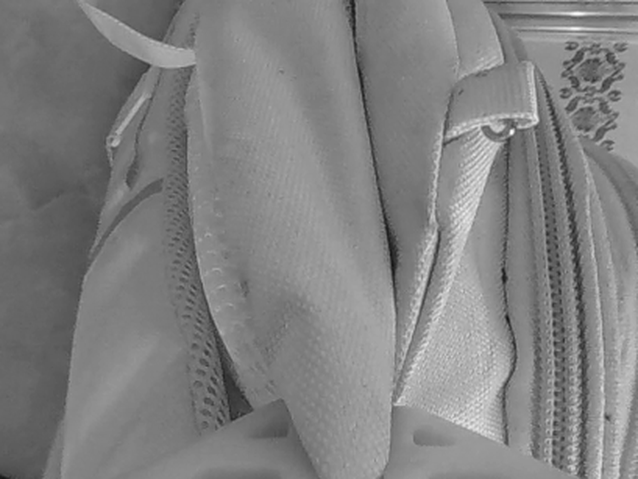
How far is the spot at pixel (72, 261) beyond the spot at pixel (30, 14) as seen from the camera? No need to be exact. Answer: 45 mm
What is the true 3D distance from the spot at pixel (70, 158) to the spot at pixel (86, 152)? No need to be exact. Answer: 10 mm
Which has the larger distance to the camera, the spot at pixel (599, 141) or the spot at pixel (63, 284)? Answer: the spot at pixel (599, 141)
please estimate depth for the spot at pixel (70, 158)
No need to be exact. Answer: 302 mm
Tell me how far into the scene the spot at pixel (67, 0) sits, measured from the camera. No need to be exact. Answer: 284 mm
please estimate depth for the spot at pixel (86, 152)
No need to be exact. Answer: 309 mm
